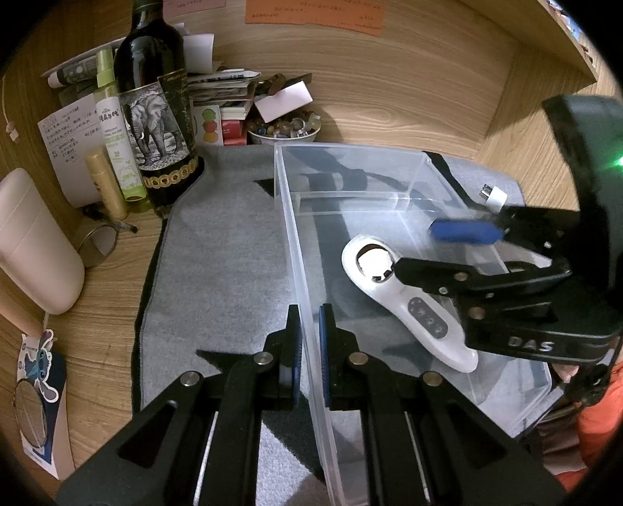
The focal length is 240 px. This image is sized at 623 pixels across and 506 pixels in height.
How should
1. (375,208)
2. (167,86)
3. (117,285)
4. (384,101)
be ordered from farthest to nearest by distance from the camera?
(384,101)
(375,208)
(117,285)
(167,86)

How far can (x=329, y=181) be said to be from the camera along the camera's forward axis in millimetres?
235

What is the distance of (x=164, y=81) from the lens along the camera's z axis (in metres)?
0.132

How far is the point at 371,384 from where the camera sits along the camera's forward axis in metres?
0.064

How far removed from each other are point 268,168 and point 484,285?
0.262m

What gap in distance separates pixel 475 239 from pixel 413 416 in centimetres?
13.5

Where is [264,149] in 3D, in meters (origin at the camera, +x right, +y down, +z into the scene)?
(-0.059, -0.129, 0.277)

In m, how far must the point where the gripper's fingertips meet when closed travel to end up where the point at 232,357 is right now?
0.075

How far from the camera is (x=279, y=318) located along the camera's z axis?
18.0 centimetres

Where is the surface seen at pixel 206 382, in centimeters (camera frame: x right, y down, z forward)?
(-3.6, 4.5, 6.8)

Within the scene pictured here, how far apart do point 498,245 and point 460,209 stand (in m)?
0.159

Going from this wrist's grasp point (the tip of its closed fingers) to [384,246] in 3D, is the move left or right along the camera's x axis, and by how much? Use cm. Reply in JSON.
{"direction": "right", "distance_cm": 5.8}

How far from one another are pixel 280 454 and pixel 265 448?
1.1 cm

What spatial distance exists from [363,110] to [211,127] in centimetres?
26.4

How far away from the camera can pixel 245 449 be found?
0.134ft

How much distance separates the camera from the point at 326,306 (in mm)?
114

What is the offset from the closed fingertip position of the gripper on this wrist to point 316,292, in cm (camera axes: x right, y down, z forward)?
(0.4, -0.1, 6.7)

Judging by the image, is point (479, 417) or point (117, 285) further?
point (117, 285)

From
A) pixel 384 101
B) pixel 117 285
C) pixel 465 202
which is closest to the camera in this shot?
pixel 117 285

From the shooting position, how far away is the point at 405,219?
0.264 m

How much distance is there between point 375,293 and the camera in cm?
18.1

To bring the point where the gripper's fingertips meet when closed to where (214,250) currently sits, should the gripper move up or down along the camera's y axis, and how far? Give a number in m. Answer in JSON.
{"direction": "up", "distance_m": 0.036}

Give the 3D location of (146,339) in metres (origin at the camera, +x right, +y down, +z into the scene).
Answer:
(-0.136, 0.071, 0.152)

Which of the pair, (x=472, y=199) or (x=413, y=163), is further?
(x=472, y=199)

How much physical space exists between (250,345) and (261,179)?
19.3 centimetres

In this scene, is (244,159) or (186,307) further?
(244,159)

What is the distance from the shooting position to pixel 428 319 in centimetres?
16.8
